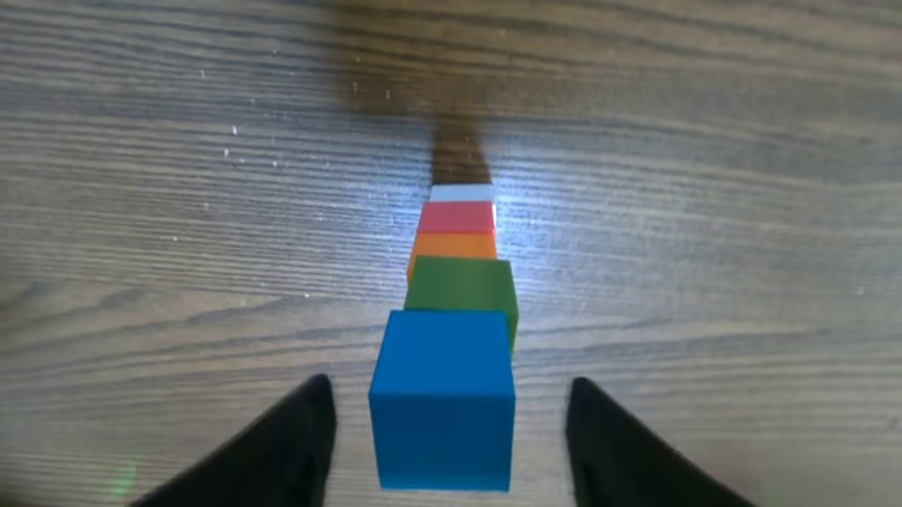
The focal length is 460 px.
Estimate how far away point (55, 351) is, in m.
0.24
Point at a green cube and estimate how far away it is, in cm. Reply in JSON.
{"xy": [455, 283], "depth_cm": 11.7}
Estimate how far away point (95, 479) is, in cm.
28.7
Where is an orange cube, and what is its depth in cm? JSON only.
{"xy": [471, 245], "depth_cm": 14.0}
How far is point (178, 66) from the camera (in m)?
0.18
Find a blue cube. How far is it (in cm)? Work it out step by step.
Pixel: (443, 399)
Edge pixels: (369, 401), (515, 401)
Span in pixels = 515 - 369 = 146 px
Actual span ~ 2.6 cm
Distance = focal length * actual span / span in pixels = 460 * 2.6 / 146 = 8.2 cm
